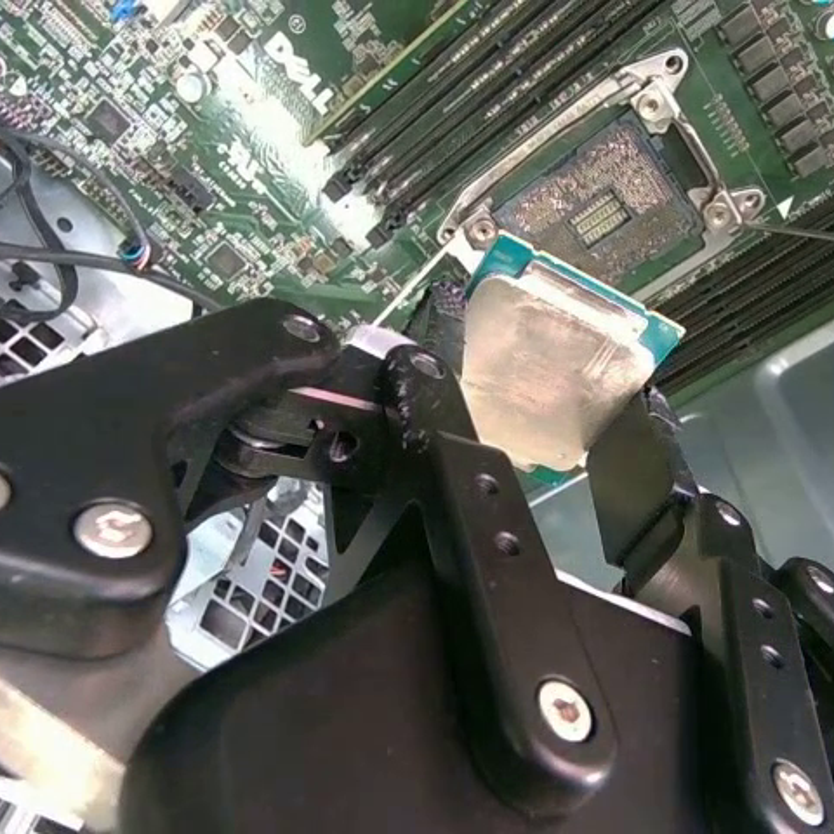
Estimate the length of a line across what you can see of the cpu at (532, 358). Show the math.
Actual size ≈ 3.9 cm
Edge pixels: (463, 321), (620, 407)
Size in pixels = √((620 − 463)² + (407 − 321)²) = 179 px
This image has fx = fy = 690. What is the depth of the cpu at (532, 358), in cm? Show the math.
Depth = focal length × actual size ÷ size in pixels = 690 × 3.9 ÷ 179 = 15.0 cm
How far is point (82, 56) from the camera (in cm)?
22.1
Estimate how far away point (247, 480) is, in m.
0.099
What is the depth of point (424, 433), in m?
0.095
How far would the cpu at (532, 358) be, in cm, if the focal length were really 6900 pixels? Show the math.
Depth = focal length × actual size ÷ size in pixels = 6900 × 3.9 ÷ 179 = 150.3 cm
